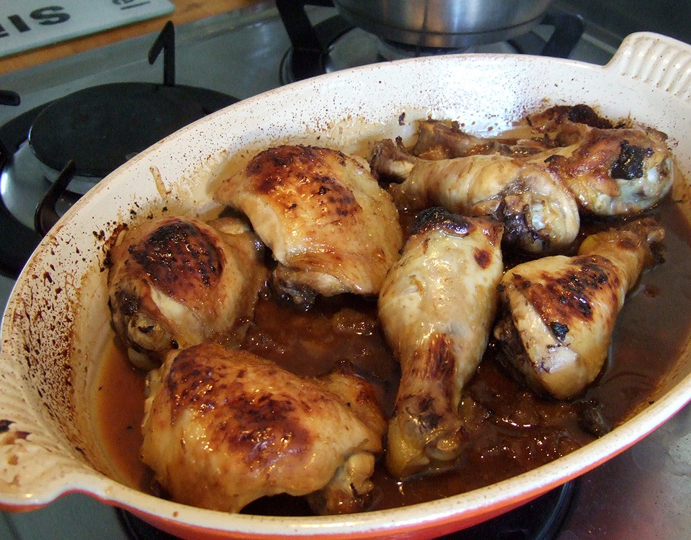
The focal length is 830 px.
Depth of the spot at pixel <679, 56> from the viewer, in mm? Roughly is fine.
397
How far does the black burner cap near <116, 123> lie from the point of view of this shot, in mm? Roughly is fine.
439
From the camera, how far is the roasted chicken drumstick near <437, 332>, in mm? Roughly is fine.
317
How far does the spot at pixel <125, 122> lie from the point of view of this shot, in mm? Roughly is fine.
440
